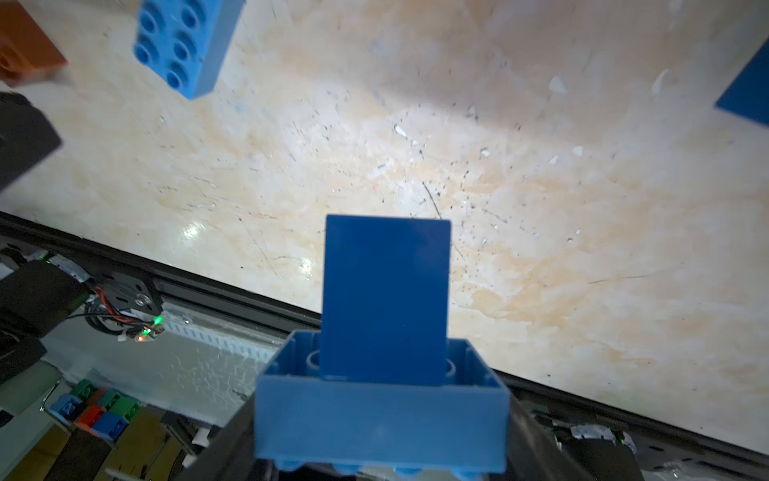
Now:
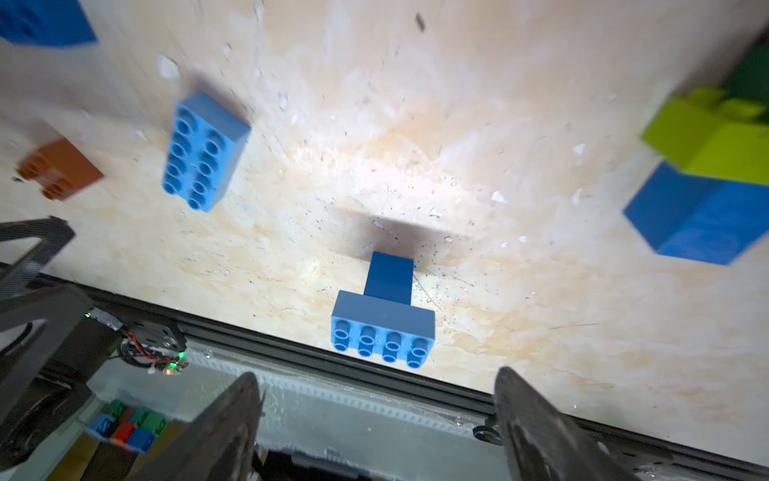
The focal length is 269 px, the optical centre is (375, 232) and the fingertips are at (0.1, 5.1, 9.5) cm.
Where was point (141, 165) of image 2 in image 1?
[112, 44]
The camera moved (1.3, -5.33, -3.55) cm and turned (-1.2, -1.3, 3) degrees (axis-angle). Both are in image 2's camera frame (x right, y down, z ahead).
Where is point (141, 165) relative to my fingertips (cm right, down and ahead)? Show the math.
Match in image 1: (112, 44)
Lens distortion: small
Corrected for the turn = (112, 44) rotated by (1.2, 1.3, -3) degrees = (111, 54)
Parallax in y = 54 - 165 = -111 px
Pixels from centre = 54 - 232 = -178 px
Depth = (focal length · move down - pixels from centre · move ahead) / parallax = (269 · (-5.33) - (-178) · (-3.55)) / (-111) = (-1433.77 - 631.9) / (-111) = -2065.67 / (-111) = 18.6 cm
Right of the camera ≈ -16.2 cm
Down from the camera ≈ -4.3 cm
Offset = (right, down, depth) - fingertips = (-16.2, -4.3, 18.6) - (0.1, 5.1, 9.5) = (-16.3, -9.4, 9.1) cm
Would closing now pinch that exact spot? no
